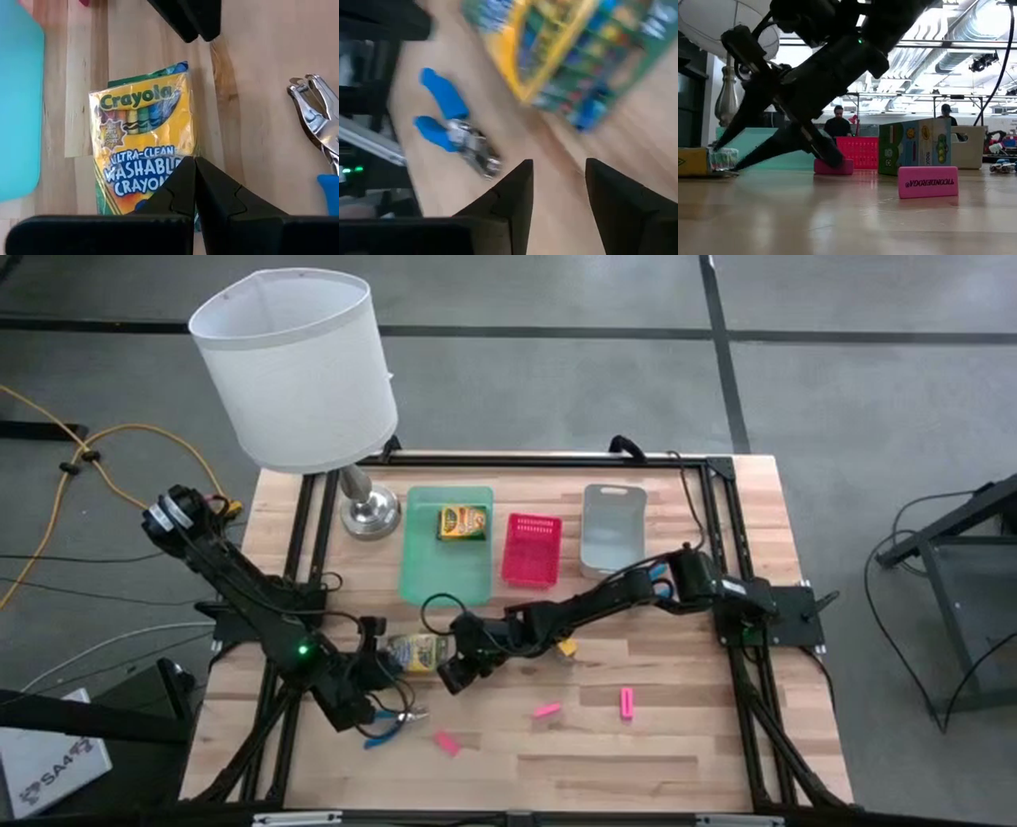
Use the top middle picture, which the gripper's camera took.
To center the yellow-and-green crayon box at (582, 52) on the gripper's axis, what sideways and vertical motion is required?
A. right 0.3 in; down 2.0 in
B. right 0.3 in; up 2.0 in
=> B
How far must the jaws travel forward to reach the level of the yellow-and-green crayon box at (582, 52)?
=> 0.3 in
